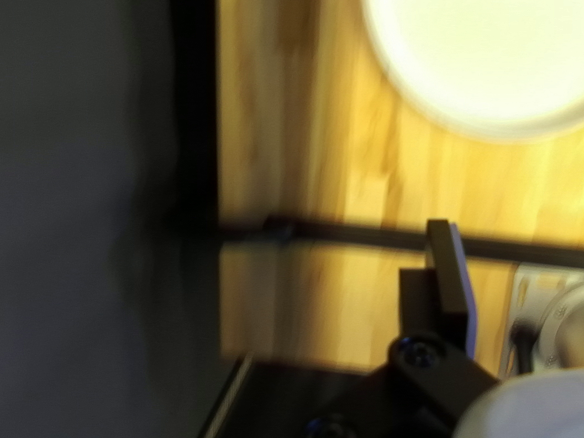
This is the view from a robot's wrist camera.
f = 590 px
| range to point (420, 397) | 9.4cm |
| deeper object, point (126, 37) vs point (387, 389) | point (126, 37) |
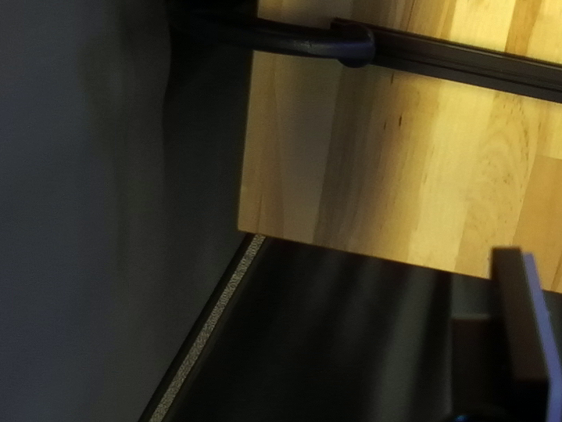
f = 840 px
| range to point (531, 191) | 53.8cm |
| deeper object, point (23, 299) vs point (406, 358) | point (406, 358) |
